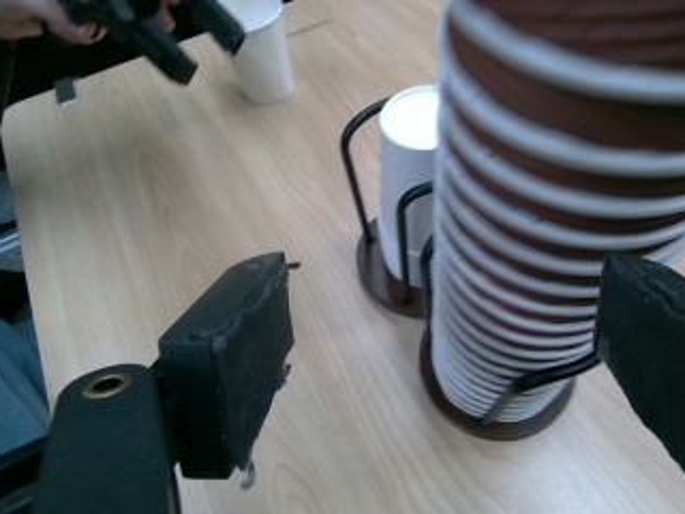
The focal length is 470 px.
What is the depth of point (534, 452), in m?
0.296
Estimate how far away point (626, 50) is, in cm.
9.6
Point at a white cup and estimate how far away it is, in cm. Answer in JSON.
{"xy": [264, 69], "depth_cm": 47.0}
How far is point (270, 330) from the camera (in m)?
0.086
